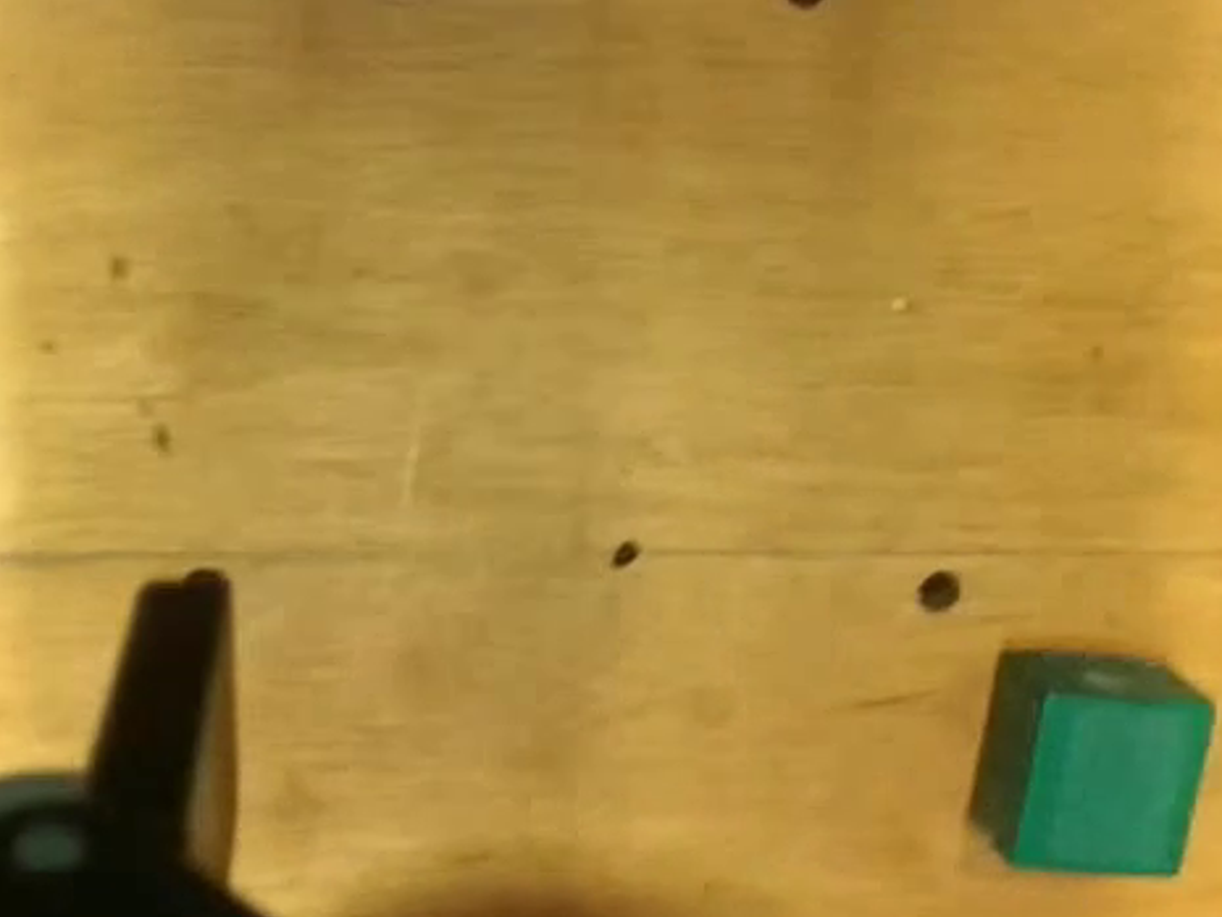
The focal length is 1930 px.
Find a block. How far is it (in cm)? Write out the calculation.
Position in the image: (1107, 768)
Edge pixels: (980, 745), (1200, 785)
Size in pixels = √((1200 - 980)² + (785 - 745)²) = 224 px
Real size ≈ 4.5 cm
Depth = focal length × real size / size in pixels = 1930 × 4.5 / 224 = 38.8 cm
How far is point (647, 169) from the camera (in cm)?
39.1
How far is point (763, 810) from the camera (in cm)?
42.2
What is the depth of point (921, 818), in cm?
42.3
